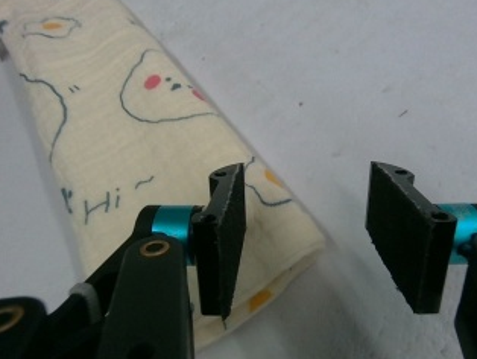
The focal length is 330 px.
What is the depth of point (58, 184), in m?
0.14
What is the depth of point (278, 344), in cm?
10.4
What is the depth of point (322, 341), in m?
0.10
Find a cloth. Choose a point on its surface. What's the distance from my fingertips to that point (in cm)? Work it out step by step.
Where the fingertips would meet: at (298, 203), depth: about 11.2 cm
Cloth: at (137, 139), depth: about 13.8 cm
Ahead = object depth - fingertip depth = 13.8 - 11.2 = 2.6 cm
Right of the fingertips: about -6.6 cm
Down from the fingertips: about -2.5 cm
Distance = sqrt(ahead^2 + right^2 + down^2) = sqrt(2.6^2 + (-6.6)^2 + (-2.5)^2) = 7.5 cm
